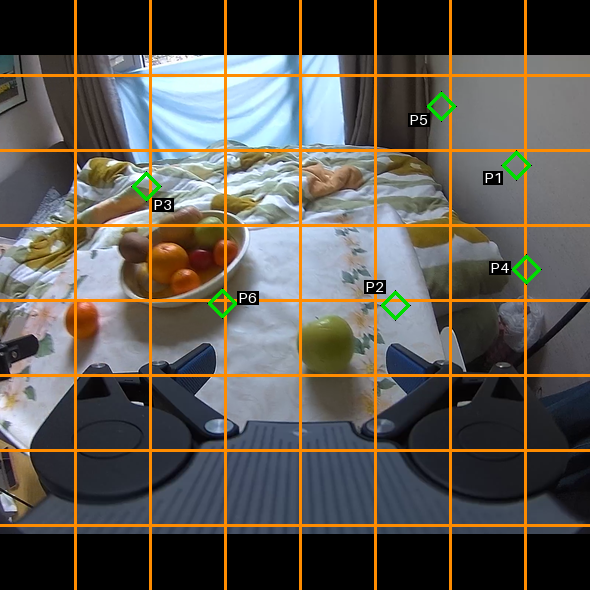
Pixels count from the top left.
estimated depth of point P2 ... 293 millimetres
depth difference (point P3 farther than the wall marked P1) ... 331 millimetres
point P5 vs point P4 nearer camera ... point P4
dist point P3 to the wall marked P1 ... 1230 millimetres
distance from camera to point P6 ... 318 millimetres
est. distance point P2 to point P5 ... 1111 millimetres
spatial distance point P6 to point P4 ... 769 millimetres
